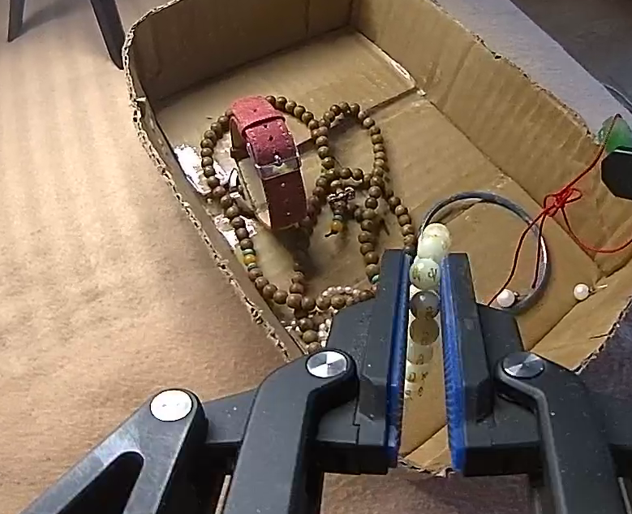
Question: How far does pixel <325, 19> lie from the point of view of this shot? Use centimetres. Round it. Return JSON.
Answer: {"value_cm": 31}

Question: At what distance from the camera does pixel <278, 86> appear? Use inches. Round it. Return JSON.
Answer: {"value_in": 12}

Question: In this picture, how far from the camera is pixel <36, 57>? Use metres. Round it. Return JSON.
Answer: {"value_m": 0.31}

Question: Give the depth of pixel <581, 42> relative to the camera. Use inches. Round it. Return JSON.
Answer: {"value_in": 33}

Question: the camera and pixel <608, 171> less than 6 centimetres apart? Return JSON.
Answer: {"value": false}

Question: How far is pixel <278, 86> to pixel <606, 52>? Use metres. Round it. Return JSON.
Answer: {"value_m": 0.87}

